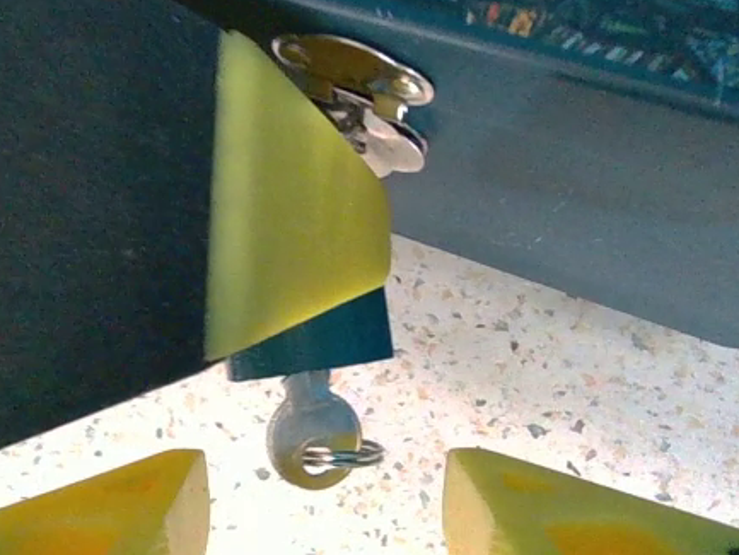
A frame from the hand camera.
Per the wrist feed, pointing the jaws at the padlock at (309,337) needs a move up.
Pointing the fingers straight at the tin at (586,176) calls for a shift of 38 millimeters to the right and 37 millimeters up.
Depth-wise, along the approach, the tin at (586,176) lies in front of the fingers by 23 millimeters.
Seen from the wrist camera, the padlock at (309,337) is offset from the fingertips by 2 millimeters to the left.
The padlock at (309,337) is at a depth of 95 millimeters.
